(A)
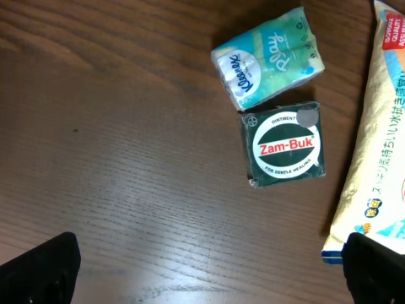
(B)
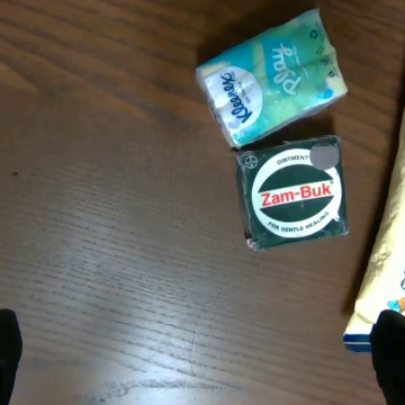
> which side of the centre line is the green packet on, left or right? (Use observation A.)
Right.
